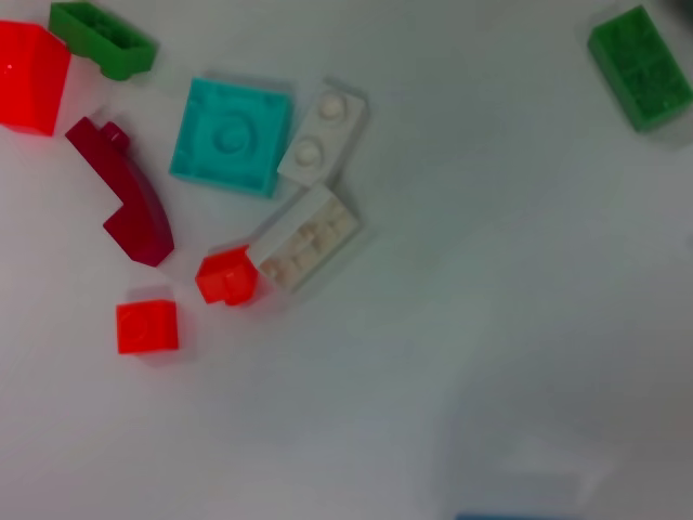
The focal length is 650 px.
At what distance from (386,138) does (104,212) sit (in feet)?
0.315

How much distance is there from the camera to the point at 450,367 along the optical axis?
193 mm

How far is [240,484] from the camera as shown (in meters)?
0.199

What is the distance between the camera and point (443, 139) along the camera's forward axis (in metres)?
0.205

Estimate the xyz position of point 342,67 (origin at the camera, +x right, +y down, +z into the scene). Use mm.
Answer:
(-3, -64, 213)

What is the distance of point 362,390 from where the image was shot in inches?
7.72

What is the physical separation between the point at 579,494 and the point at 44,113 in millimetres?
204

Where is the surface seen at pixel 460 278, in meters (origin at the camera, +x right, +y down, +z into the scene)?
(0.032, 0.004, 0.197)

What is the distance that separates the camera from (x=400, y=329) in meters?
0.197

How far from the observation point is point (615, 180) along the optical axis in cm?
19.5

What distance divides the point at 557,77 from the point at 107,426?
0.578 ft

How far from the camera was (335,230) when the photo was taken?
0.200 meters

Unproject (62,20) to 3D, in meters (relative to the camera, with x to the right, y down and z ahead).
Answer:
(-0.095, -0.080, 0.217)

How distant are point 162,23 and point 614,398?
7.35 inches

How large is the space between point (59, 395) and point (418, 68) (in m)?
0.155

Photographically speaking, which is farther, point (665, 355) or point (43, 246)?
point (43, 246)

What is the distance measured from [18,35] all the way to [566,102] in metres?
0.175

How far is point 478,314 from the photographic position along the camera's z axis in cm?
19.5

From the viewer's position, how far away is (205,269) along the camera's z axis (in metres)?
0.201
